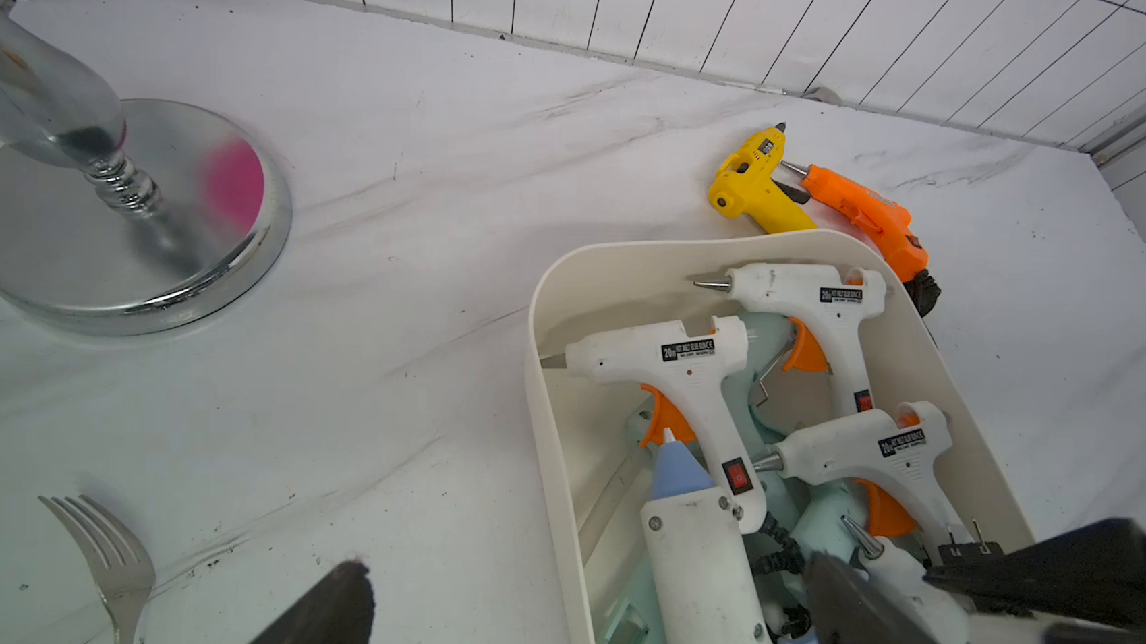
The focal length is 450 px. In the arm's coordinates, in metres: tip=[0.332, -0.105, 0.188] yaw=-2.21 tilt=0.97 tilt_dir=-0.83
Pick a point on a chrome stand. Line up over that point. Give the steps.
Chrome stand: pixel (130, 269)
Going straight down, the gripper lands at: (492, 570)
Error right in the picture ~ -0.207 m
Error up in the picture ~ 0.136 m
Picture right, in the arm's axes = (cos(yaw), sin(yaw)) = (cos(-2.21), sin(-2.21)) = (-0.597, -0.803)
Picture up, in the arm's axes = (-sin(yaw), cos(yaw)) = (0.803, -0.597)
Move = error right * picture right + error up * picture up = -0.207 * (-0.597, -0.803) + 0.136 * (0.803, -0.597) = (0.233, 0.085) m
Target = tip + move = (0.332, -0.105) + (0.233, 0.085) = (0.565, -0.020) m
Length of the move = sqrt(0.233**2 + 0.085**2) = 0.248 m
Lined up to begin with (within 0.02 m)? 0.248 >= 0.02, so no
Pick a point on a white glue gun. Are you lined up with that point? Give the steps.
White glue gun: pixel (858, 446)
Going straight down, the gripper lands at: (492, 570)
Error right in the picture ~ 0.187 m
Error up in the picture ~ 0.057 m
Picture right, in the arm's axes = (cos(yaw), sin(yaw)) = (cos(-2.21), sin(-2.21)) = (-0.597, -0.803)
Picture up, in the arm's axes = (-sin(yaw), cos(yaw)) = (0.803, -0.597)
Move = error right * picture right + error up * picture up = 0.187 * (-0.597, -0.803) + 0.057 * (0.803, -0.597) = (-0.066, -0.184) m
Target = tip + move = (0.332, -0.105) + (-0.066, -0.184) = (0.266, -0.289) m
Length of the move = sqrt((-0.066)**2 + (-0.184)**2) = 0.195 m
Lined up (within 0.02 m)? 0.195 >= 0.02, so no
